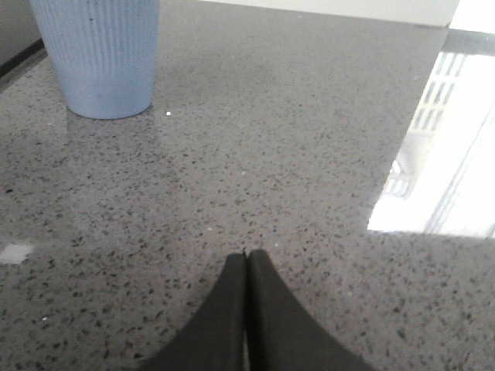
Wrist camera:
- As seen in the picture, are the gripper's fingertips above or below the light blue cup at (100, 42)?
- below
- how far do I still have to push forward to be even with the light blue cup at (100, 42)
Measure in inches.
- 5.0 inches
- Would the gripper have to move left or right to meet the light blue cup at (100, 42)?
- left
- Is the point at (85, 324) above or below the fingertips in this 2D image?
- below
